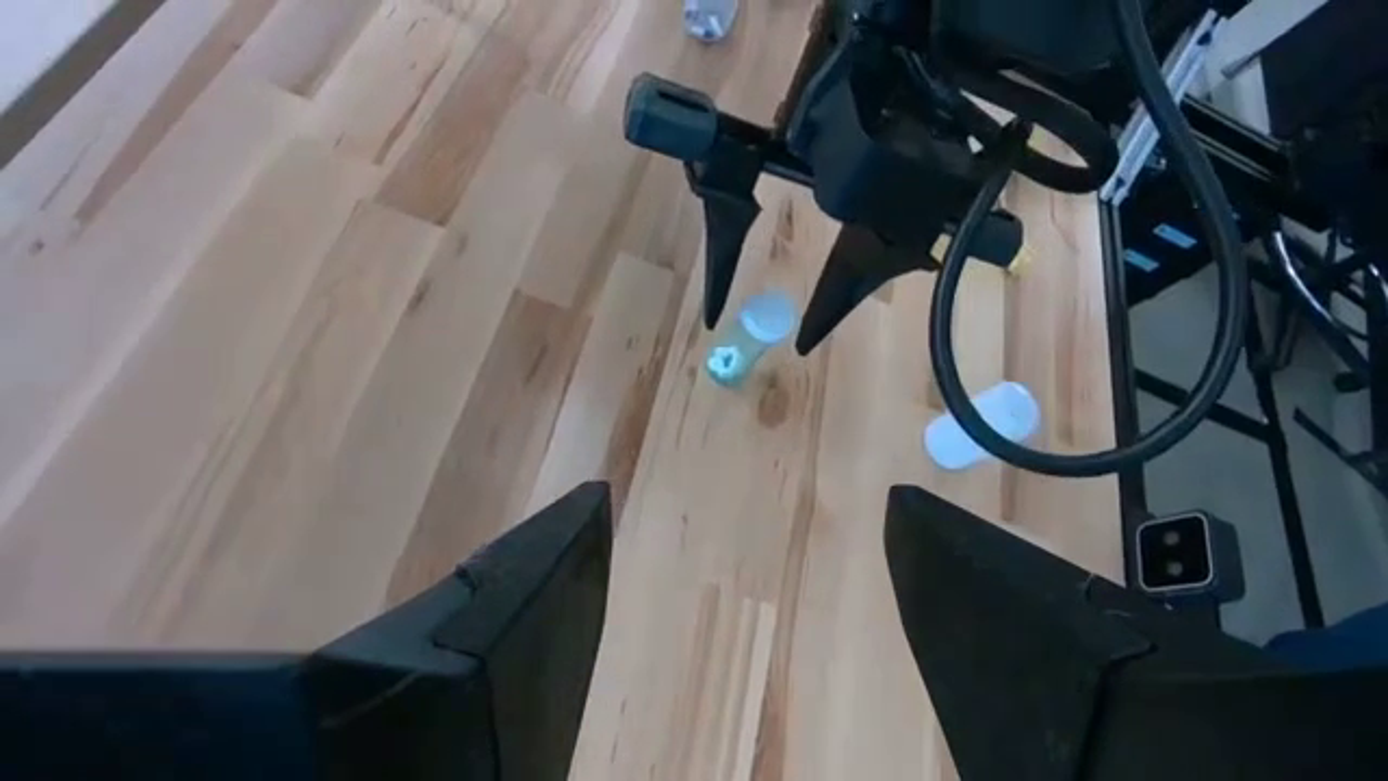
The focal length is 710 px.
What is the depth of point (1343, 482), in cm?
194.2
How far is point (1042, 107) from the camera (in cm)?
26.3
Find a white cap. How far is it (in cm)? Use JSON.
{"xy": [768, 317], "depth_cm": 34.2}
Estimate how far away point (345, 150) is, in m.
0.368
